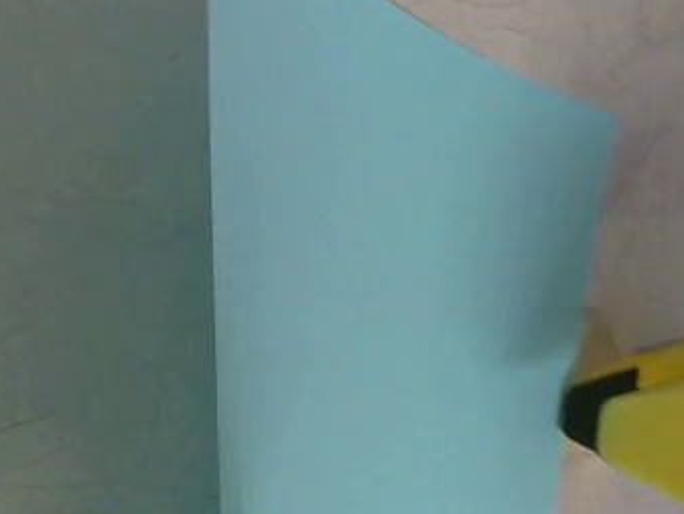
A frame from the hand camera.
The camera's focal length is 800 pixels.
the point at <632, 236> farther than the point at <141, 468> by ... 0.121 m.
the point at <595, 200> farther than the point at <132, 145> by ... 0.107 m.
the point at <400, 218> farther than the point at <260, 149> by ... 0.029 m.
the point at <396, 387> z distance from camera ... 0.177 m.
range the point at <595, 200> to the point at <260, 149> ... 0.124 m.
